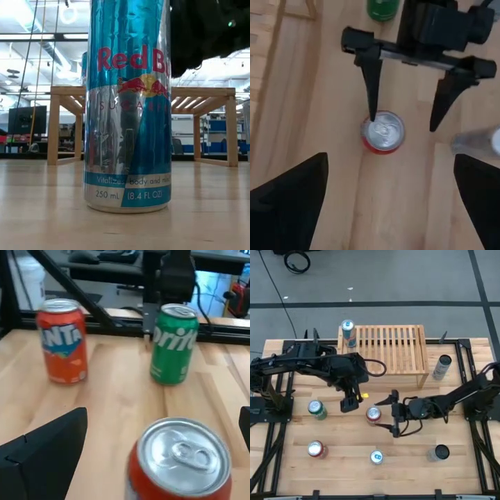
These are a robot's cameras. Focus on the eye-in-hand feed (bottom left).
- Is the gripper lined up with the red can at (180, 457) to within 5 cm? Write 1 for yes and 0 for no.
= 1
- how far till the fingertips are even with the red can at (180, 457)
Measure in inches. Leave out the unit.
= 0.3
